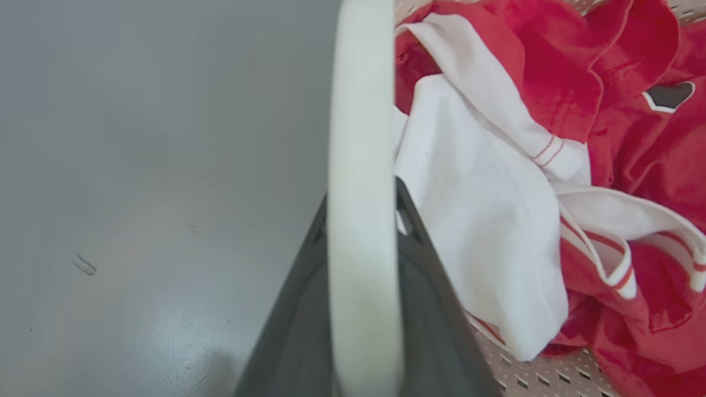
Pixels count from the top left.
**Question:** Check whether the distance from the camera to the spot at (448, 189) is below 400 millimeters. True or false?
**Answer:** True.

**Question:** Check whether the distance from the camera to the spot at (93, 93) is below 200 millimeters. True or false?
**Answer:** False.

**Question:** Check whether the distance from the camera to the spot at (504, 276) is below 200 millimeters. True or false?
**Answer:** True.

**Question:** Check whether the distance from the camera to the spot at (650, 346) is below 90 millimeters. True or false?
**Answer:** False.

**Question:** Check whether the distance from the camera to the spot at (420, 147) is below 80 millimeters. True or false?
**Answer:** False.

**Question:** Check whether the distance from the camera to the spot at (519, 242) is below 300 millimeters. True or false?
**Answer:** True.

